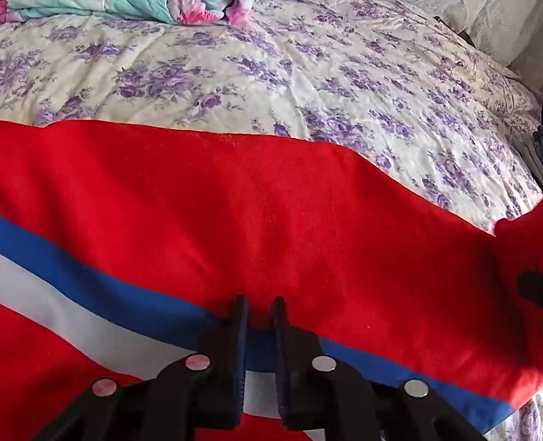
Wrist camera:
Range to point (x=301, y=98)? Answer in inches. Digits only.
10.2
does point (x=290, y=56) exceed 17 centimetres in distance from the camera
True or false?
True
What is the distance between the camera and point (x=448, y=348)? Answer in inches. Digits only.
5.5
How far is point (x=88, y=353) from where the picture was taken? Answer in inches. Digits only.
3.1
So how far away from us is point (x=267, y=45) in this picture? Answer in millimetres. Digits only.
317
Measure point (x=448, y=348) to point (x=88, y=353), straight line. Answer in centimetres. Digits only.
17.7
